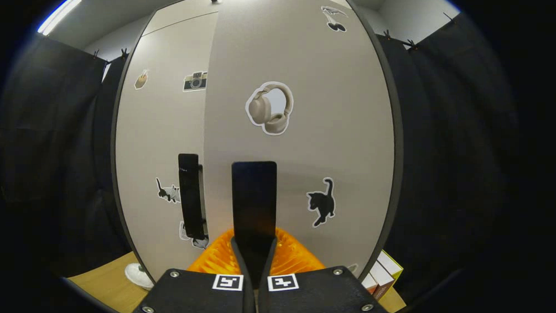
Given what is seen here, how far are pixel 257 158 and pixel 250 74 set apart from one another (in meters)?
0.117

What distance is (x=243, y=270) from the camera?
8.2cm

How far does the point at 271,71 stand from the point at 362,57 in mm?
156

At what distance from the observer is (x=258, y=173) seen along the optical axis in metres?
0.135

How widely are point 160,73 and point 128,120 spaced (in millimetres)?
129

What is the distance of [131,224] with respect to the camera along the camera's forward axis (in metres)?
0.264

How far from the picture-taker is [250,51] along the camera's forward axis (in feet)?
0.628

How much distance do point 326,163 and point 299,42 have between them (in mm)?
192

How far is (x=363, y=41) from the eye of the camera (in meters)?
0.214

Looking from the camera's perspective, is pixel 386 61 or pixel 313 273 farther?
pixel 386 61

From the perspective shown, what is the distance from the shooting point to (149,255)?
0.886ft

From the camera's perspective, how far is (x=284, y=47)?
19.7cm

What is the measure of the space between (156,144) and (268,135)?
205 mm

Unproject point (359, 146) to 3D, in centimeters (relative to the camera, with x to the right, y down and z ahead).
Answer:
(10.9, -1.4, 21.7)

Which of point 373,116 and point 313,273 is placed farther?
point 373,116

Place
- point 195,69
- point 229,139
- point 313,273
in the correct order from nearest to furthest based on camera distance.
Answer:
point 313,273 → point 229,139 → point 195,69

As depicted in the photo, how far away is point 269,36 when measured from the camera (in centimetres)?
19.3

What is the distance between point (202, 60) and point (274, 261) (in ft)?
1.109

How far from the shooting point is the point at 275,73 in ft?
0.647

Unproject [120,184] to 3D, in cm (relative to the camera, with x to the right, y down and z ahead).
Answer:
(-33.0, 7.8, 26.1)

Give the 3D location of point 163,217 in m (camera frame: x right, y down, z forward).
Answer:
(-0.205, 0.132, 0.258)

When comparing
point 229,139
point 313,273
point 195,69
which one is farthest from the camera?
point 195,69

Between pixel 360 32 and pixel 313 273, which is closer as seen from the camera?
pixel 313 273
